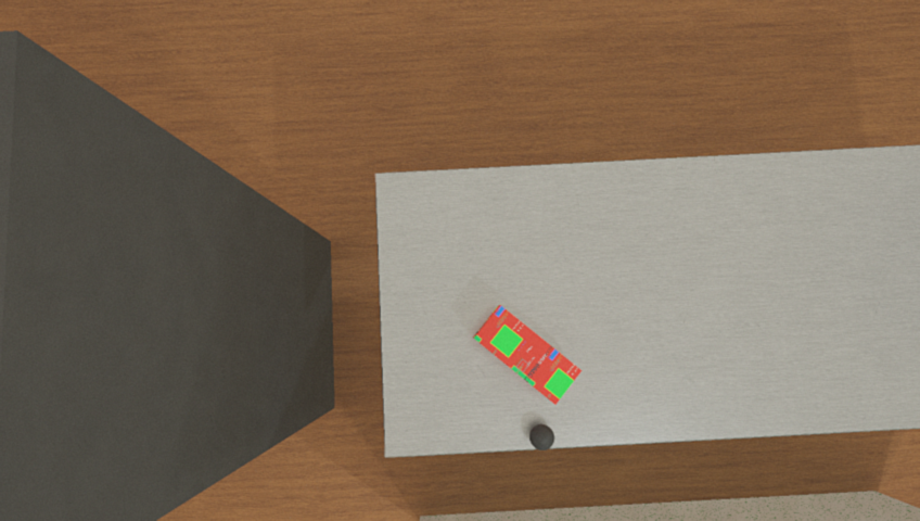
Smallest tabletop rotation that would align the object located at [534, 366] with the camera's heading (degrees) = 50
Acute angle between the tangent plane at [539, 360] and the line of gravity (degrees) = 90
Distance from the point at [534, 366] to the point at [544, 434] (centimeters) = 12
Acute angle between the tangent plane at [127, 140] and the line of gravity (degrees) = 0
